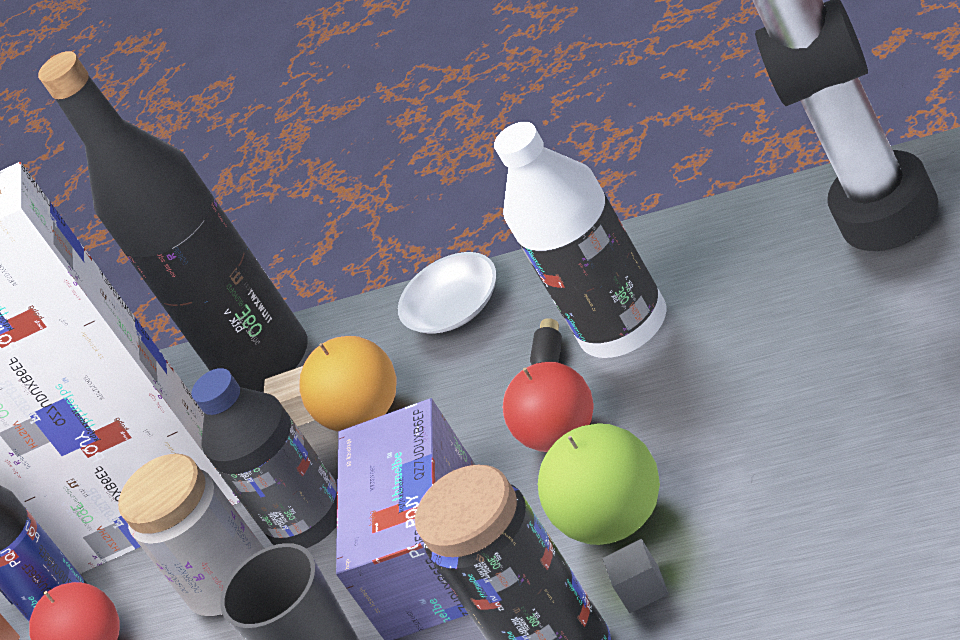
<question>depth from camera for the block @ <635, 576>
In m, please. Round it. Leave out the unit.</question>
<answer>1.7</answer>
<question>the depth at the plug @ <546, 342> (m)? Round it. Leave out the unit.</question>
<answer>1.9</answer>
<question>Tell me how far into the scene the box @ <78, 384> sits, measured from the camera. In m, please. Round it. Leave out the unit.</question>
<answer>1.9</answer>
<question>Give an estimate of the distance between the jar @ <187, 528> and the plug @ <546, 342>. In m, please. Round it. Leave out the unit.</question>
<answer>0.3</answer>
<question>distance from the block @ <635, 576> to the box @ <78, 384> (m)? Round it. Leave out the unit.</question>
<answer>0.4</answer>
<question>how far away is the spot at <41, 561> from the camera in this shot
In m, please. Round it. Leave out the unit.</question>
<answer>1.9</answer>
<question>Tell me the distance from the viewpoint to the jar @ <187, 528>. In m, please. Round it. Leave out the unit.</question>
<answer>1.9</answer>
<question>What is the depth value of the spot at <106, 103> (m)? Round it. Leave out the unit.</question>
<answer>1.9</answer>
